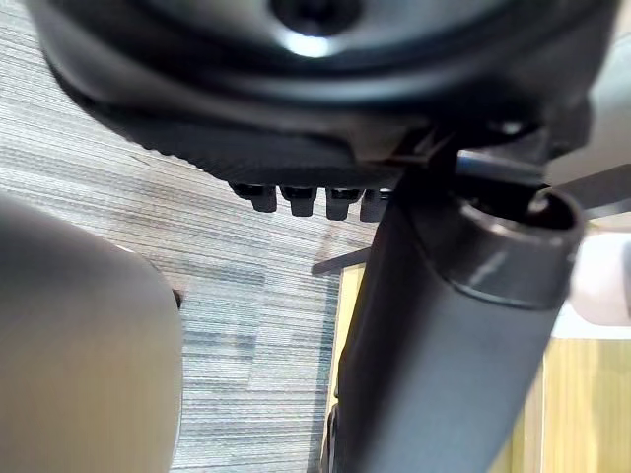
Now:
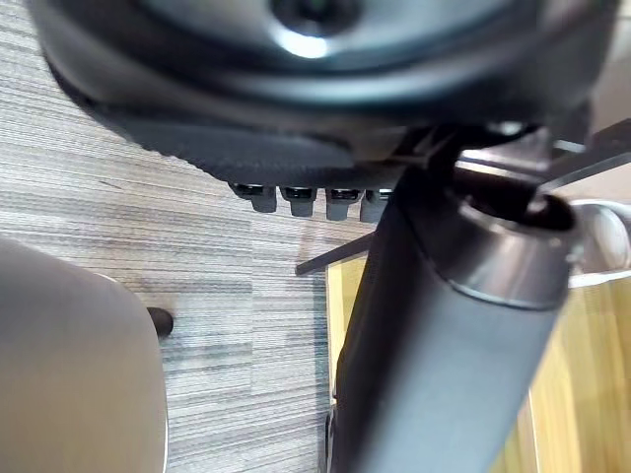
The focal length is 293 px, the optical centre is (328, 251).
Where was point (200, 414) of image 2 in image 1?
[194, 400]
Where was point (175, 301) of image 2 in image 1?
[186, 283]
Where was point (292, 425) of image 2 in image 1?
[284, 428]
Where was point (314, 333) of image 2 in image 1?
[321, 337]
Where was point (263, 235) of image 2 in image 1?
[284, 228]
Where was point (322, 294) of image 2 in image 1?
[336, 297]
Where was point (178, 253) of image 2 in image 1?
[196, 236]
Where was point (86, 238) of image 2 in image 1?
[109, 210]
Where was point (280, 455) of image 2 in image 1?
[268, 457]
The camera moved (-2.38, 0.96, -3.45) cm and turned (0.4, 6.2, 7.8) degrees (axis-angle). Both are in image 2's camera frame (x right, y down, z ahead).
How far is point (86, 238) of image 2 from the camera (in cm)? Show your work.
Same point in image 1: (109, 210)
Lens distortion: small
With the camera's turn undone = (109, 210) rotated by (-0.4, -6.2, -7.8) degrees = (51, 243)
Disparity in x = 51 - 86 = -35 px
Pixels from centre = 51 - 328 = -277 px
Depth = (focal length * move right - pixels from centre * move ahead) / disparity = (293 * (-2.38) - (-277) * (-3.45)) / (-35) = (-697.34 - 955.65) / (-35) = -1652.99 / (-35) = 47.2 cm
